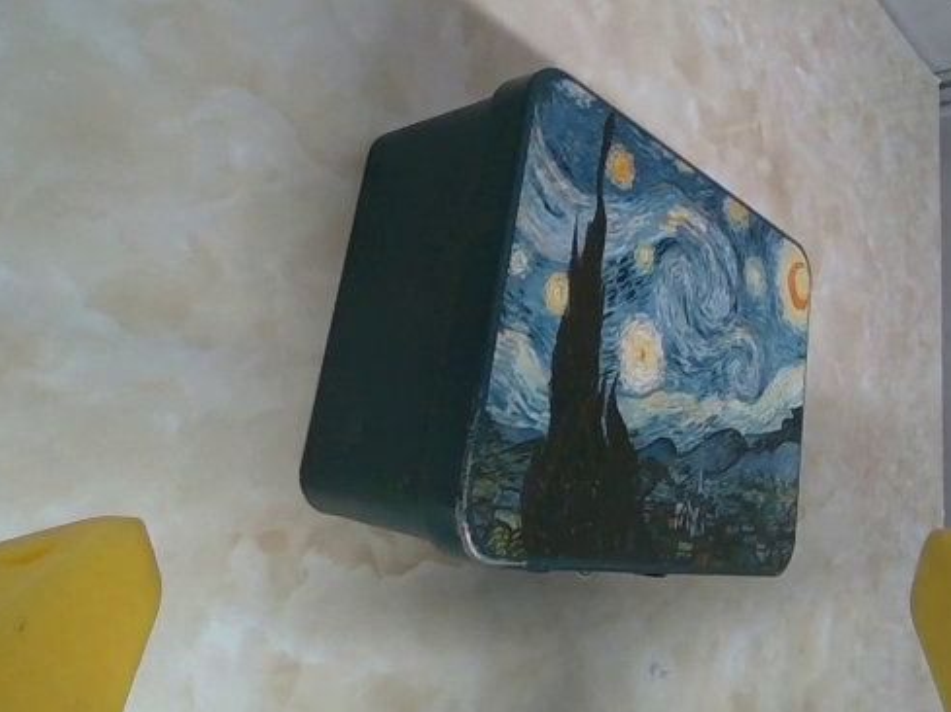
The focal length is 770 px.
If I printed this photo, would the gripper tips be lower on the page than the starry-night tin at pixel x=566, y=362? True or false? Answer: True
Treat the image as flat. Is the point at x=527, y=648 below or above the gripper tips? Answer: Below
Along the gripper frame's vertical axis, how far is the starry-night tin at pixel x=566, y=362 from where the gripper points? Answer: 0.035 m down
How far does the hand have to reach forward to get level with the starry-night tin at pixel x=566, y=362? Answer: 0.102 m
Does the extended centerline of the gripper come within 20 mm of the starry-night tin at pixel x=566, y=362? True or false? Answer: False
